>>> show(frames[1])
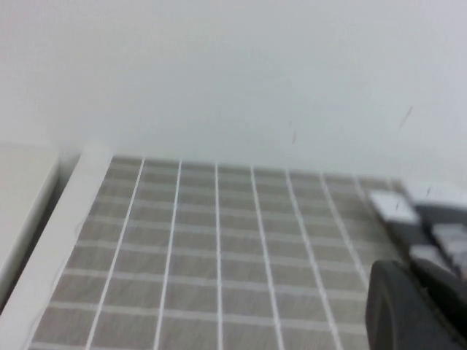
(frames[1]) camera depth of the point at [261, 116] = 0.603 metres.
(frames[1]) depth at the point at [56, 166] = 0.611 metres.
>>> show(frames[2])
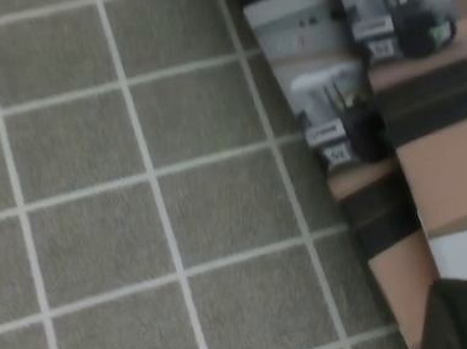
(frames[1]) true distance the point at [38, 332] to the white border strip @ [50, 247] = 0.113 metres.
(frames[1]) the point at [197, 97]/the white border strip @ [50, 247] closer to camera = The white border strip @ [50, 247].
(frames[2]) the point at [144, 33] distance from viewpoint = 0.338 metres.
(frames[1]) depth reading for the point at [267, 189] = 0.613 metres.
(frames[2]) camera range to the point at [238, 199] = 0.316 metres.
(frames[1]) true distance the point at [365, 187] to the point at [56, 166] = 0.444 metres.
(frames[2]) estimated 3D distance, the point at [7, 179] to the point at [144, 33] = 0.091 metres.
